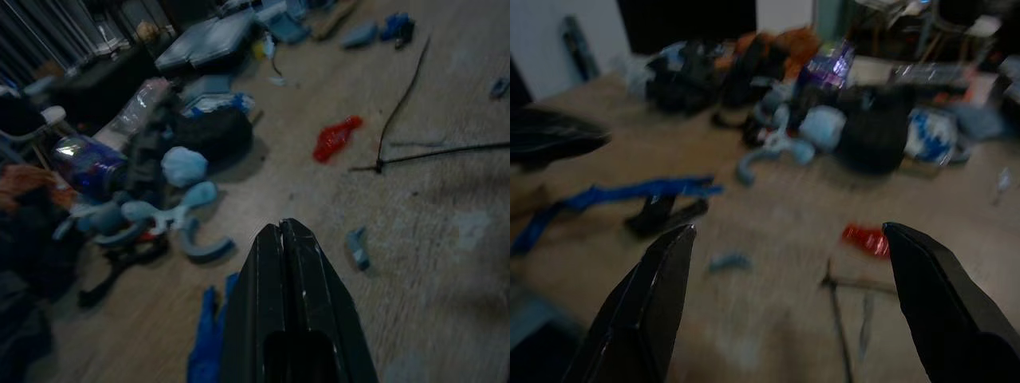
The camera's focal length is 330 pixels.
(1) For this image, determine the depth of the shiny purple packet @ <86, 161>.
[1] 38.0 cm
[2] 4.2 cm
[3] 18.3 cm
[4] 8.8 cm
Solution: 1
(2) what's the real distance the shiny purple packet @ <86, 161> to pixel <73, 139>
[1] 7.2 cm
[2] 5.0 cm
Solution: 2
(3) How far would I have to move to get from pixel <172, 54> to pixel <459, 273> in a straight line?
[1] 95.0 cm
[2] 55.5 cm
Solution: 2
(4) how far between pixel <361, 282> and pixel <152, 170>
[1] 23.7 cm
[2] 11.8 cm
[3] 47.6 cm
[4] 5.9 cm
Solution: 1
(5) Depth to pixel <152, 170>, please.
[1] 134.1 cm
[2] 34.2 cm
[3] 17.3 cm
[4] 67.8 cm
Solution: 2
